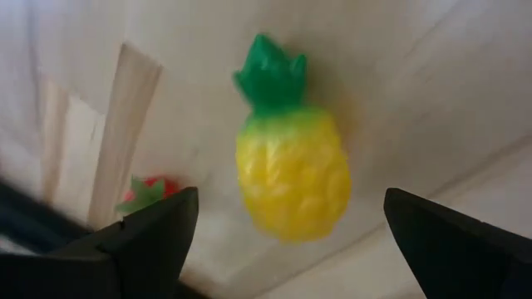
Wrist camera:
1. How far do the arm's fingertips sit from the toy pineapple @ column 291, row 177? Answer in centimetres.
1.2 centimetres, roughly.
